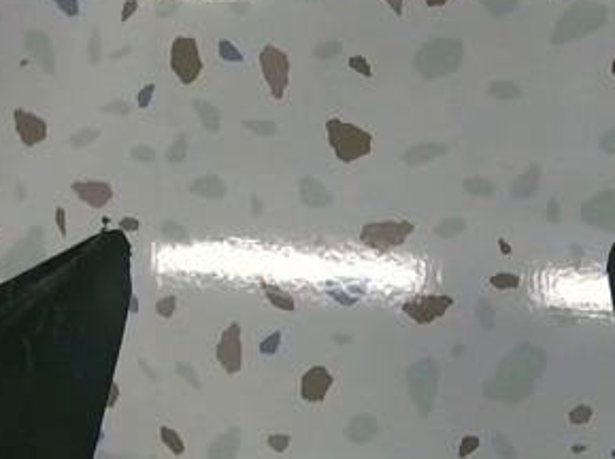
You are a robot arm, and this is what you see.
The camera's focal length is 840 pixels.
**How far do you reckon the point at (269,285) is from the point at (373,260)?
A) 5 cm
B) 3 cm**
A

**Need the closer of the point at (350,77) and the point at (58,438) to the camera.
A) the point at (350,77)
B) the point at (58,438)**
B

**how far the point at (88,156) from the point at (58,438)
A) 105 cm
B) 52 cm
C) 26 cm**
C

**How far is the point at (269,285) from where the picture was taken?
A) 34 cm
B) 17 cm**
A

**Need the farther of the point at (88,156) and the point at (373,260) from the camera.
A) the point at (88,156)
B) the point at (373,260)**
A

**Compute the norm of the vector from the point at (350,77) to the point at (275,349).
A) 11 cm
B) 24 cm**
A

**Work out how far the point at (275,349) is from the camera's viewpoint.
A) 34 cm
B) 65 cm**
A

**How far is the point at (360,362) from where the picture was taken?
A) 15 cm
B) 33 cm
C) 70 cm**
B

